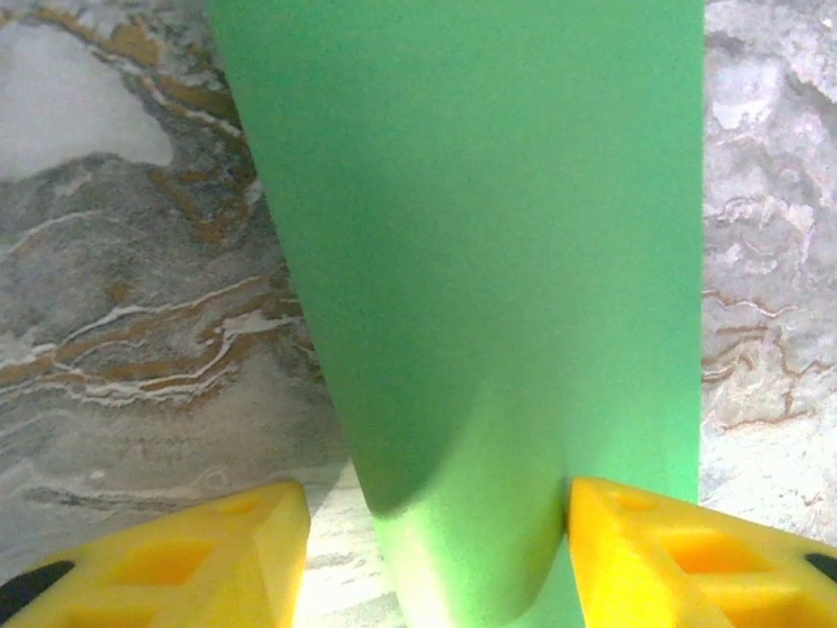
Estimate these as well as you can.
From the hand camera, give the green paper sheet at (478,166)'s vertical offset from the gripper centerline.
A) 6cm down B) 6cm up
B
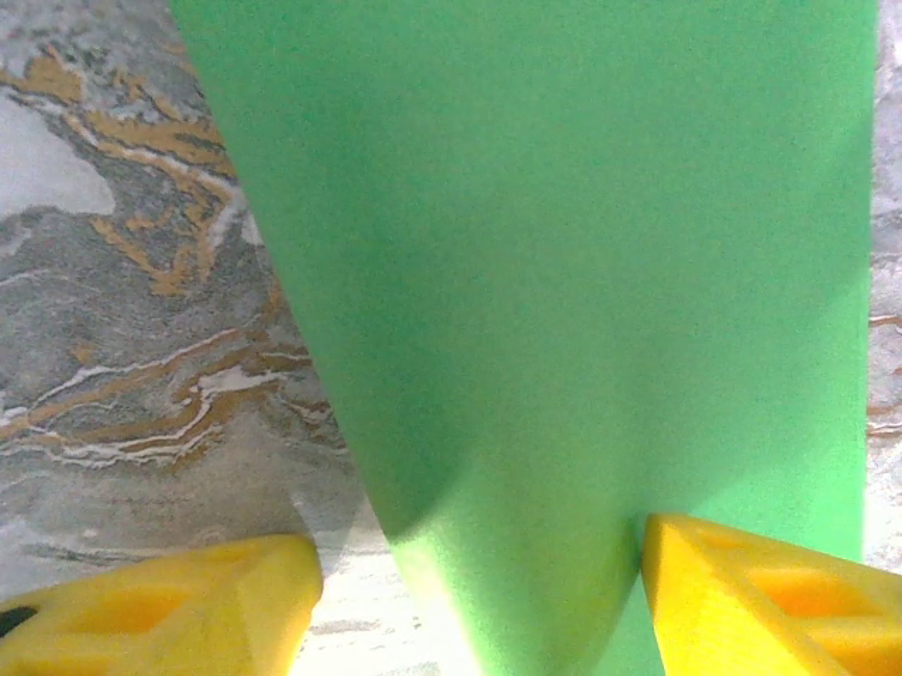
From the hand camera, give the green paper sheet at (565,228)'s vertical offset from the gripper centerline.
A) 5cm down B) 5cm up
B
